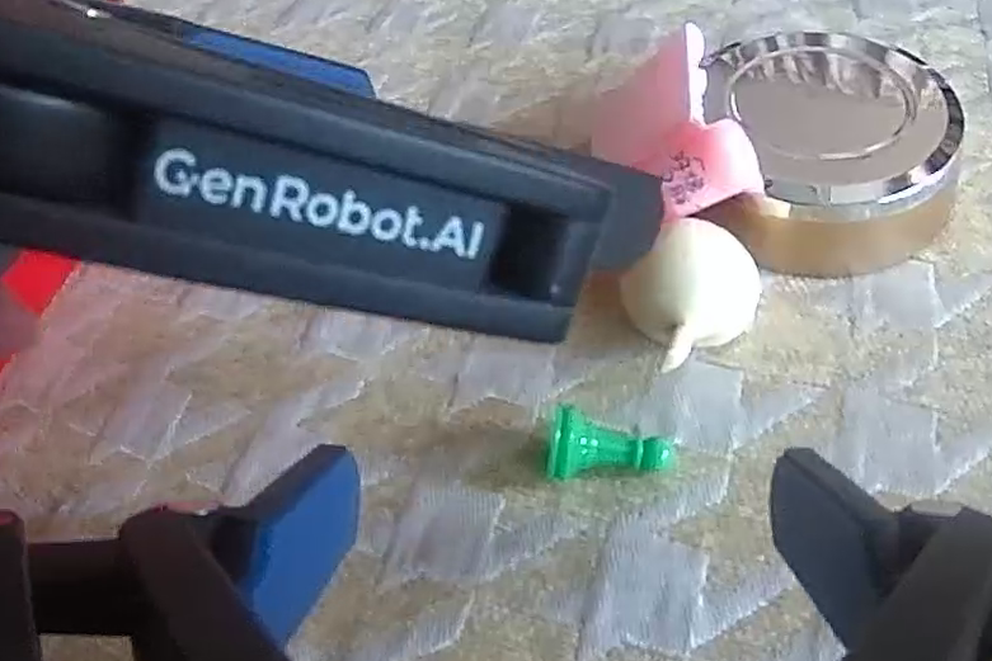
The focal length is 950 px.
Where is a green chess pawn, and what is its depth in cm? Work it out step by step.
Location: (603, 452)
Edges: (543, 444), (654, 435)
Apparent span = √((654 - 543)² + (444 - 435)²) = 111 px
Actual span ≈ 2.3 cm
Distance = focal length × actual span / apparent span = 950 × 2.3 / 111 = 19.7 cm
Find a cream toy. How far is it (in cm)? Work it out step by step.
Location: (699, 287)
Edges: (636, 329), (745, 248)
Apparent span = √((745 - 636)² + (329 - 248)²) = 136 px
Actual span ≈ 3.0 cm
Distance = focal length × actual span / apparent span = 950 × 3.0 / 136 = 21.0 cm
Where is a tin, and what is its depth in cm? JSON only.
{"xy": [845, 154], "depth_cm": 22.0}
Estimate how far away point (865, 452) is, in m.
0.188
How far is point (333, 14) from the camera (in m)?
0.350
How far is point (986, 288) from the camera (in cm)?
21.4
